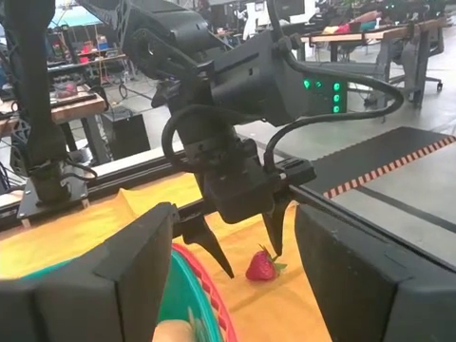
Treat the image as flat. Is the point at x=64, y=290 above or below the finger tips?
below
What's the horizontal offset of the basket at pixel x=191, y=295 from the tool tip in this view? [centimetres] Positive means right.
-2.4
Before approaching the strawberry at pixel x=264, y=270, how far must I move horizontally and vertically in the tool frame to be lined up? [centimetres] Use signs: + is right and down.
(+5.3, +17.5)
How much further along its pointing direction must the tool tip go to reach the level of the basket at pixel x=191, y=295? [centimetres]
10.4
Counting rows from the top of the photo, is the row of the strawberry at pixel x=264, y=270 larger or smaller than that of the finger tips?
larger
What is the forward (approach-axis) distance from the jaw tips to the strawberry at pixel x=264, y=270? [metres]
0.193
